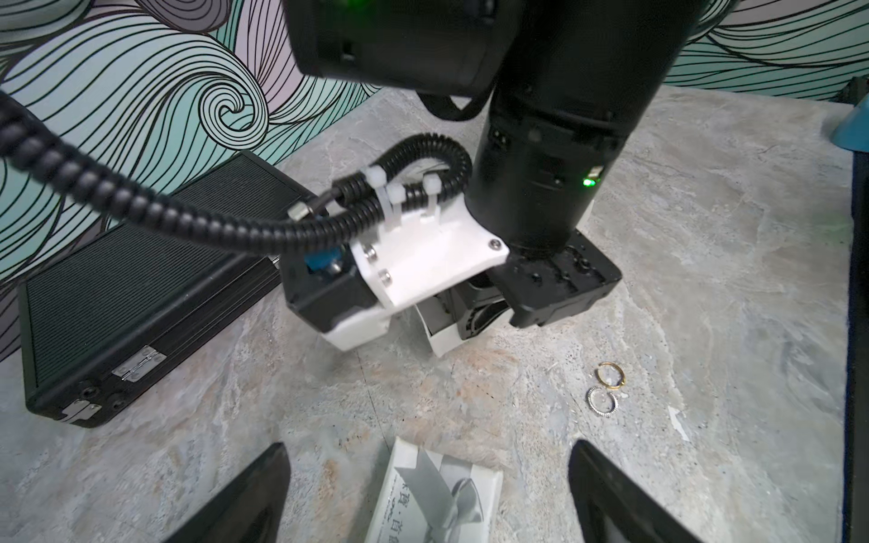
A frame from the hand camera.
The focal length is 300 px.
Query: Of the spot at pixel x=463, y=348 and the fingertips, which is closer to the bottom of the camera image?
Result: The fingertips
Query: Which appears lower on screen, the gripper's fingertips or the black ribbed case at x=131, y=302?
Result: The gripper's fingertips
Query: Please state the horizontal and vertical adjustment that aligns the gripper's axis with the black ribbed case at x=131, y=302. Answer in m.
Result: Left: 0.29 meters and down: 0.07 meters
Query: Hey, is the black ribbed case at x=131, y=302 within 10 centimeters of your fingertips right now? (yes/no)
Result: No
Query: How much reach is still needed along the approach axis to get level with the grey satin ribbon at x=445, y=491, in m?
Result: 0.05 meters
